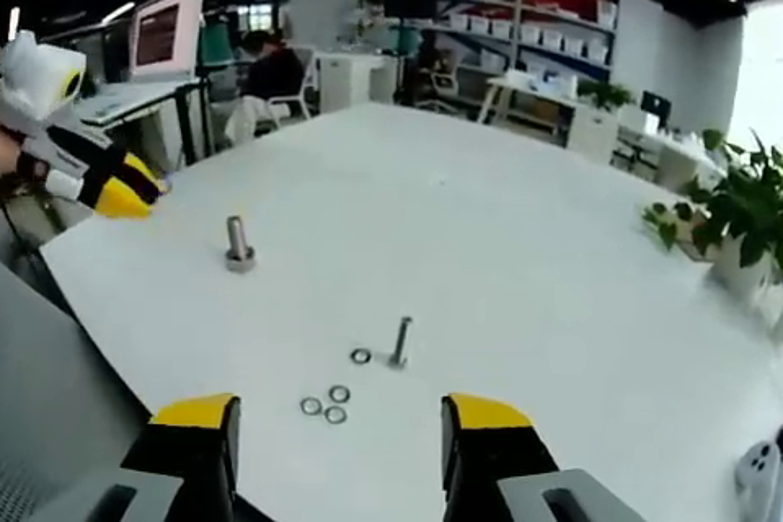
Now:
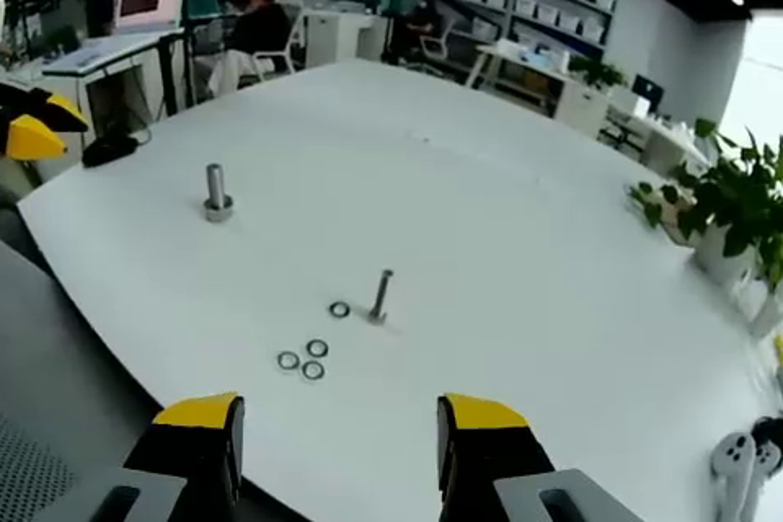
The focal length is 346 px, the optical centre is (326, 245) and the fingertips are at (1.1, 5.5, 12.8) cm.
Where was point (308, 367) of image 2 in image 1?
[331, 412]
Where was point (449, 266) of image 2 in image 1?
[468, 307]
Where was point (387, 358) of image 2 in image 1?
[407, 400]
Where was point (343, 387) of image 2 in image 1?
[364, 431]
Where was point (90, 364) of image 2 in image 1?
[112, 405]
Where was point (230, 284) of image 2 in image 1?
[253, 333]
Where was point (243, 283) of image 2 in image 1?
[266, 331]
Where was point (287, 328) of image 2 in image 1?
[310, 375]
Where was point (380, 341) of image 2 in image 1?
[401, 385]
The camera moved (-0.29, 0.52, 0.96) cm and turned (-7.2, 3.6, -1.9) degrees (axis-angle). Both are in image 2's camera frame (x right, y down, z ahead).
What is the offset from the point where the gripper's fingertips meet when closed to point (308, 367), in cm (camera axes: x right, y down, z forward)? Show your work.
Match in image 1: (331, 412)
Lens distortion: small
With the camera's turn undone = (331, 412) rotated by (7.2, -3.6, 1.9) degrees = (305, 361)
Parallax in y = 361 - 367 = -6 px, too small to triangulate
Depth ≈ 26.6 cm
Right of the camera ≈ -1.4 cm
Down from the camera ≈ 9.9 cm
From the fingertips = (right, down, depth) - fingertips = (-1.4, 9.9, 26.6) - (1.1, 5.5, 12.8) = (-2.5, 4.4, 13.8) cm
Is that point where the fingertips would close? no
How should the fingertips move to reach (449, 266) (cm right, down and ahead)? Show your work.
Match in image 1: (468, 307)
Lens distortion: too large to triangulate
Depth ≈ 36.3 cm
Right of the camera ≈ 13.5 cm
Down from the camera ≈ 2.4 cm
From the fingertips = (right, down, depth) - fingertips = (13.5, 2.4, 36.3) - (1.1, 5.5, 12.8) = (12.4, -3.1, 23.5) cm
Is that point where the fingertips would close? no
